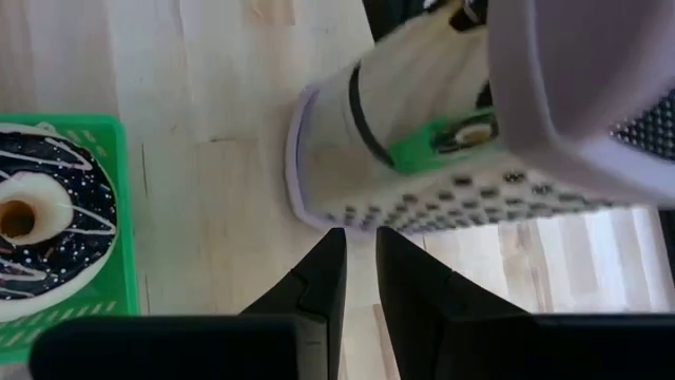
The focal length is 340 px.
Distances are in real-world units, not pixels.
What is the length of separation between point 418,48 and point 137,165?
0.631 feet

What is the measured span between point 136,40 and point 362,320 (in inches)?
10.48

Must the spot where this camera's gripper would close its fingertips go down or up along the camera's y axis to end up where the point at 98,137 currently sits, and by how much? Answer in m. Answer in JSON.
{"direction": "up", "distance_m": 0.044}

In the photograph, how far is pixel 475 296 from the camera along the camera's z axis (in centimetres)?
6.4

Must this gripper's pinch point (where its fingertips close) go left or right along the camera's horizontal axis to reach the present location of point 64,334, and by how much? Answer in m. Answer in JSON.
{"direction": "left", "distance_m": 0.038}

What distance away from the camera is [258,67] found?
0.27m

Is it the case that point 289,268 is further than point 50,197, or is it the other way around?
point 289,268

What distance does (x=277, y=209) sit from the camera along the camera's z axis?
26.1cm

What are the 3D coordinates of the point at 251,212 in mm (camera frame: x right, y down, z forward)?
(-62, 18, 253)

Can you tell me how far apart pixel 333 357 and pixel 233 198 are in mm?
194

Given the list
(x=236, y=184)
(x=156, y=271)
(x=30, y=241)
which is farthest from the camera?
(x=236, y=184)

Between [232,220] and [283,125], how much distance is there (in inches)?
3.25

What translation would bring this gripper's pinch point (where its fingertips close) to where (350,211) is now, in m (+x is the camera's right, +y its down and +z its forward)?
(-0.001, -0.003, 0.119)

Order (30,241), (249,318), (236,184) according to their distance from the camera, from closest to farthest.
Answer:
(249,318) < (30,241) < (236,184)

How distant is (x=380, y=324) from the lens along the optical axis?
0.28 m

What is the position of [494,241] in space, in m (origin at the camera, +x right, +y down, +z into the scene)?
(0.154, 0.052, 0.333)

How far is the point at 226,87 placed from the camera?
257mm

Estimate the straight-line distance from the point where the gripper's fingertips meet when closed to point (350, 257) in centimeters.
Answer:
17.2

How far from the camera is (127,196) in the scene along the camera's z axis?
0.18m

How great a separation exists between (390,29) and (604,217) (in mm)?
366

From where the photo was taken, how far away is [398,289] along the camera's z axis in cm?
8.1

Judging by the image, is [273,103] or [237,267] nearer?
[237,267]

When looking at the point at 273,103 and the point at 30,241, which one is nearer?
the point at 30,241

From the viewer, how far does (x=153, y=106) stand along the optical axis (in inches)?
9.34

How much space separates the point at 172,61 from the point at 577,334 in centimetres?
27.5

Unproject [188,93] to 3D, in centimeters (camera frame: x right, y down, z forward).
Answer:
(-10.7, -6.8, 24.7)

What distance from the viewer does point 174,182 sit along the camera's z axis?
237 millimetres
